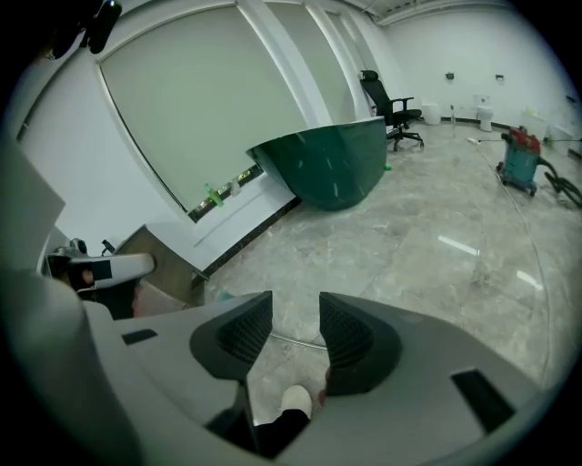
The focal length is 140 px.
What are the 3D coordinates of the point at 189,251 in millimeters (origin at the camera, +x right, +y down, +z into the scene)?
(-920, 198, 1045)

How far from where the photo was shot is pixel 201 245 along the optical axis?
108.6 cm

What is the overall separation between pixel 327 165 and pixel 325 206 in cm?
37.8

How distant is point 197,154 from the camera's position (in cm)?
96.1

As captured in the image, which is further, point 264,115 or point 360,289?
point 264,115

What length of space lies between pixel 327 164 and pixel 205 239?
3.707ft

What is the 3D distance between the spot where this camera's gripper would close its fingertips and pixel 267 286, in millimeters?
808

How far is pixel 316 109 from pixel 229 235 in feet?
5.118

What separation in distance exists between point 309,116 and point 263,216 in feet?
3.940

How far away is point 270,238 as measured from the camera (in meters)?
1.232

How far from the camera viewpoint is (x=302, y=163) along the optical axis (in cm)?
68.4

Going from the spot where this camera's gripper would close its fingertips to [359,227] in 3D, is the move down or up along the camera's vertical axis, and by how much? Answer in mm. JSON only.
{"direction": "up", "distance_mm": 62}

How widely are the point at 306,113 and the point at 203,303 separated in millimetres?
2122

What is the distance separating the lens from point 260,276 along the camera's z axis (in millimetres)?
931

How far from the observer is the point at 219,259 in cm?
122.0

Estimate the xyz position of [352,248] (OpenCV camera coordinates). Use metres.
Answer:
(0.347, 0.115, 0.764)

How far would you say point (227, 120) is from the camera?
97.1cm

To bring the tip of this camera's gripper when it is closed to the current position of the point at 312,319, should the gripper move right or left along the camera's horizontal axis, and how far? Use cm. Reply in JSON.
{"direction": "right", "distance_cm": 9.7}

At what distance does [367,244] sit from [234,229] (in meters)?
1.082

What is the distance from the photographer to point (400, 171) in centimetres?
108.4

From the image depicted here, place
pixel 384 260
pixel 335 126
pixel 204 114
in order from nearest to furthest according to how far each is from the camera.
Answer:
pixel 335 126 → pixel 384 260 → pixel 204 114

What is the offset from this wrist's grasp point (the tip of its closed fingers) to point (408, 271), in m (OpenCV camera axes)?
(0.548, 0.145, 0.410)

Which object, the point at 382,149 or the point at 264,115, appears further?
the point at 264,115

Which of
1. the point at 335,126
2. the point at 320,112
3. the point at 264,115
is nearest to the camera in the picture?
the point at 335,126

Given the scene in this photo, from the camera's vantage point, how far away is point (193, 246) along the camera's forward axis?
1.050 metres

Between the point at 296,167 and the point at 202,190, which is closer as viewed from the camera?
the point at 296,167

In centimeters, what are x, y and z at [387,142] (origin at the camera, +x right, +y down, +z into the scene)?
(152.6, -140.2, 173.7)
